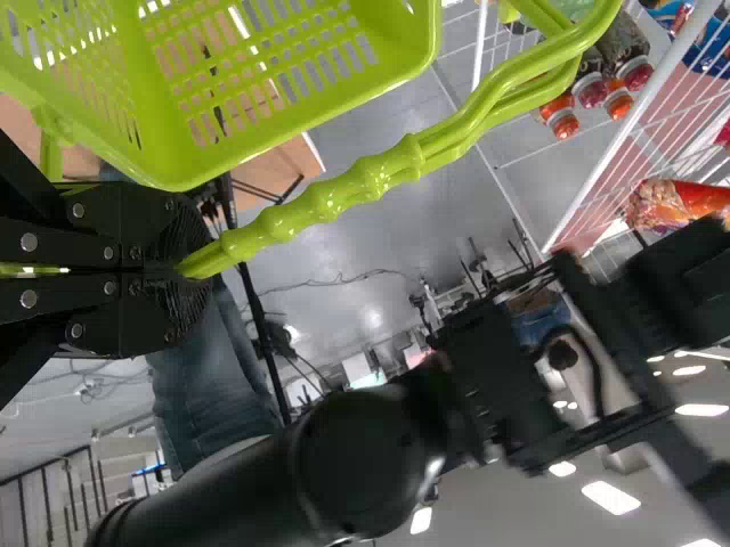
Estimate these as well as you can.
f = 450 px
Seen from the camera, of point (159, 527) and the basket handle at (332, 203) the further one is point (159, 527).
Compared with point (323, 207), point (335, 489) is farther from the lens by 4.6 cm.
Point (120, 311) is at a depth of 14.8 cm.
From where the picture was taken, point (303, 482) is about 21.7 cm away.
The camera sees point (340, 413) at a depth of 22.9 cm.
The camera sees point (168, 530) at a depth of 22.9 cm.
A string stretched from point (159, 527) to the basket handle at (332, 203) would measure 19.6 cm.
